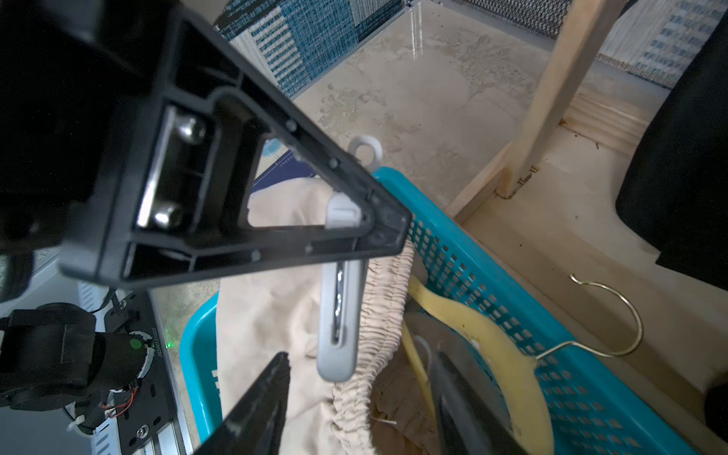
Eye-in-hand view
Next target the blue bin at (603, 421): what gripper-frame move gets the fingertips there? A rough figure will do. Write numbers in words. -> right: sixteen centimetres, then down: ten centimetres, then forward: four centimetres
